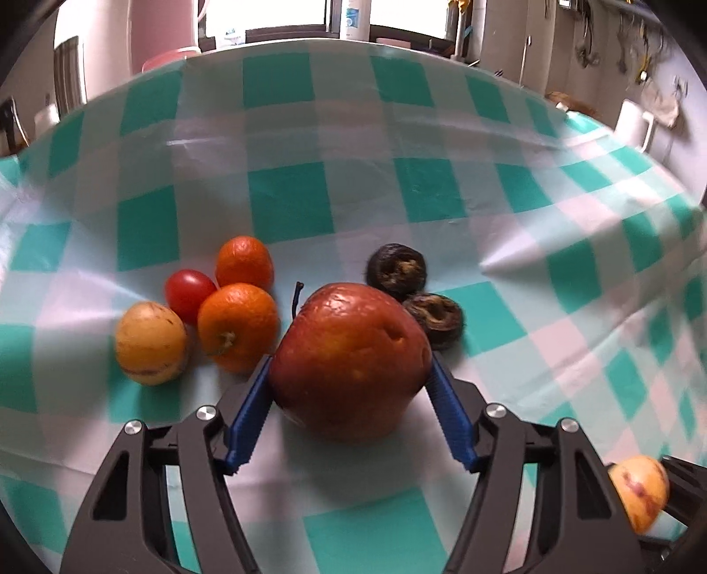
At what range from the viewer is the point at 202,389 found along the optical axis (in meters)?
0.128

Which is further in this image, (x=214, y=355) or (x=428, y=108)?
(x=428, y=108)

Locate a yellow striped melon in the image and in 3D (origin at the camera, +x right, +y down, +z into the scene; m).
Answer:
(150,342), at (-0.102, 0.026, 0.108)

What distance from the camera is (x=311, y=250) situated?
0.595ft

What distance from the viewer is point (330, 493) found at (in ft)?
0.322

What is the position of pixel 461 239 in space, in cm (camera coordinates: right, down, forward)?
(8.8, -4.1, 20.6)

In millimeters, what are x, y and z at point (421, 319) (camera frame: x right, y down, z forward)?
(38, 16, 147)

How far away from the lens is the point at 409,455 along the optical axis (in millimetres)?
112

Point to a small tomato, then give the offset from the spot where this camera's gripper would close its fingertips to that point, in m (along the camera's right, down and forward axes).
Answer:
(188, 289), offset (-0.094, -0.035, 0.005)

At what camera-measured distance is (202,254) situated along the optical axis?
0.165m

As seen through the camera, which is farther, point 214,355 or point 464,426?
point 214,355

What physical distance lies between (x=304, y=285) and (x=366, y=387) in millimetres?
102

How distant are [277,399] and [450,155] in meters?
0.230

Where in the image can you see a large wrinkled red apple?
[351,358]

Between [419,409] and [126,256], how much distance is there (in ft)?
0.718

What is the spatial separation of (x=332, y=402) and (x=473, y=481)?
8.9cm

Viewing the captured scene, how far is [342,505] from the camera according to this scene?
9.4 cm

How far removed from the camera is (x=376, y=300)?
9.9 cm

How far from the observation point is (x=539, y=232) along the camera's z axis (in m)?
0.199

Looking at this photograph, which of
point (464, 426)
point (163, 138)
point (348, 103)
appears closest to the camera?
point (464, 426)

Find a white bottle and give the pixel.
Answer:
(357, 19)

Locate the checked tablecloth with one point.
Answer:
(353, 176)
